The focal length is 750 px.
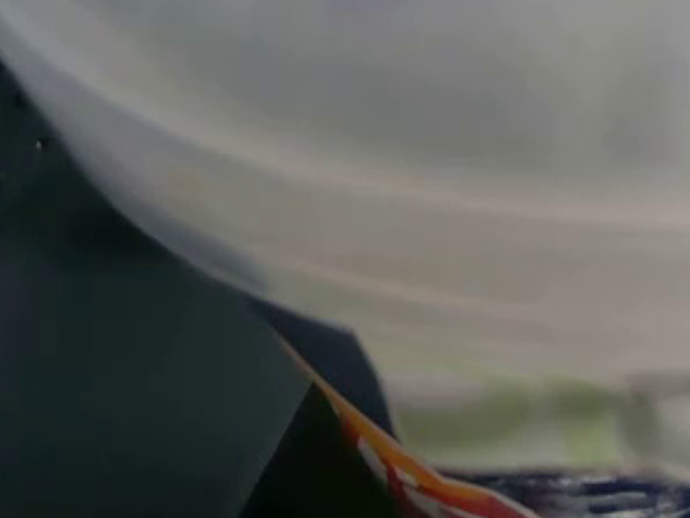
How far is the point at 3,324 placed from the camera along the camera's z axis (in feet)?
1.060

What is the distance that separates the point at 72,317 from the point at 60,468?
62 millimetres

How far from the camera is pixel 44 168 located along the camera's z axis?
360 millimetres

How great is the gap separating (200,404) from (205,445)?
0.055ft

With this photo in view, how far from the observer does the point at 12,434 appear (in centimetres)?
29.6

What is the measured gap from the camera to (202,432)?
291 millimetres

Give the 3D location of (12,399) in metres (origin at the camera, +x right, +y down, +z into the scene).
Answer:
(-0.119, 0.052, 0.304)

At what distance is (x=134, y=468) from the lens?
28.5 centimetres

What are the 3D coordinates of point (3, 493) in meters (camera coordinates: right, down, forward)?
(-0.115, 0.082, 0.284)

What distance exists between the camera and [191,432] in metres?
0.291

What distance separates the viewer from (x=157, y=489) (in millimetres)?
280

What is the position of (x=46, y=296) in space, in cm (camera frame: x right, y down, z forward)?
(-11.5, 1.6, 32.9)

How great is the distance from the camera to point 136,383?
30.4 centimetres

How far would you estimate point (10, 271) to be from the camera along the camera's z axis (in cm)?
33.6
